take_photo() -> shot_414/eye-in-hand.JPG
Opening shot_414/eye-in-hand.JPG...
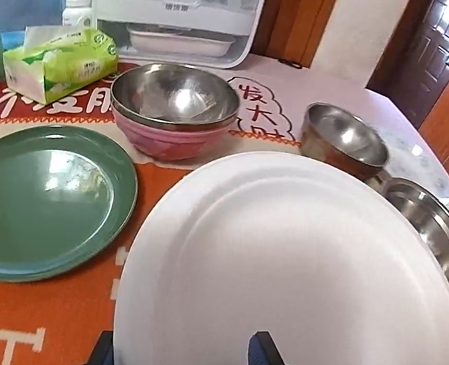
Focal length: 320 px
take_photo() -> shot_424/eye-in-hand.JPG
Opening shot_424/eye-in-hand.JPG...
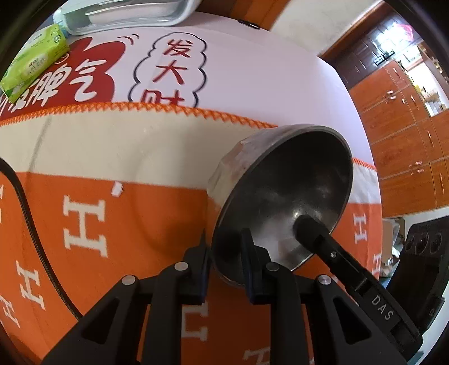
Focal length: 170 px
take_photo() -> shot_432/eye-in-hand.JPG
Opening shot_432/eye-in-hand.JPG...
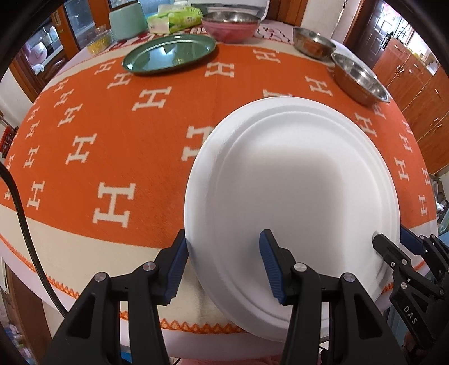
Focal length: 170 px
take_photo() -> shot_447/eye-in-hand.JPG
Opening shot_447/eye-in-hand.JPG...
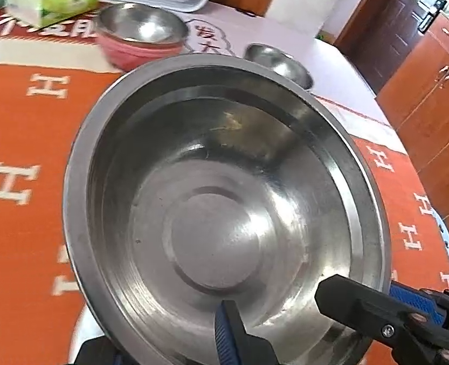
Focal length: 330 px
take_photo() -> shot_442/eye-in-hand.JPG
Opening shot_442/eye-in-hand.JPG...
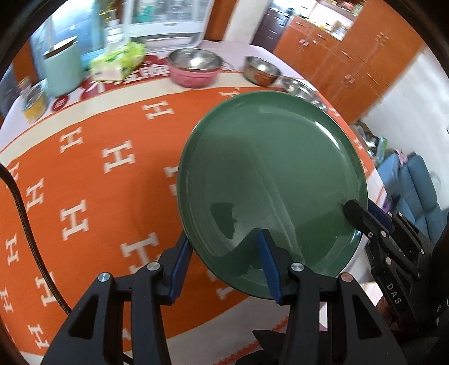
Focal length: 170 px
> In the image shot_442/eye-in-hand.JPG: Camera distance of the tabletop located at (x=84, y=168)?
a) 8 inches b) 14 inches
a)
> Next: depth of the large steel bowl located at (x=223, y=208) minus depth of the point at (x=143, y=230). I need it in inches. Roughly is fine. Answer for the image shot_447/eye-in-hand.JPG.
1 inch
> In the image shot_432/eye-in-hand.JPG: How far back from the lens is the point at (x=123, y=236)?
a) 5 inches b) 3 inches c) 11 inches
a)
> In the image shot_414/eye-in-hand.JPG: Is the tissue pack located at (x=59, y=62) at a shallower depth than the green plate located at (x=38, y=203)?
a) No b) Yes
a)
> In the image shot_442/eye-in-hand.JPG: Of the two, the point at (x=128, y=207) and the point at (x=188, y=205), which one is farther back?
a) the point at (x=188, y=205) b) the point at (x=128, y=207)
b)
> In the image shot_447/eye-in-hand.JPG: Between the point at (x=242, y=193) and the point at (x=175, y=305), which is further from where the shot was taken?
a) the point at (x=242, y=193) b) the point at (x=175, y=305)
a)
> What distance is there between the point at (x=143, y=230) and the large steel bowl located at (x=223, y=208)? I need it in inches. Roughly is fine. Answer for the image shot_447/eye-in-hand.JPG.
2 inches
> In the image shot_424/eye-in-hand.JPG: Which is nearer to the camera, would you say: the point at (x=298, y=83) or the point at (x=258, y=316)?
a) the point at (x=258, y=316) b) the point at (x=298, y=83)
a)
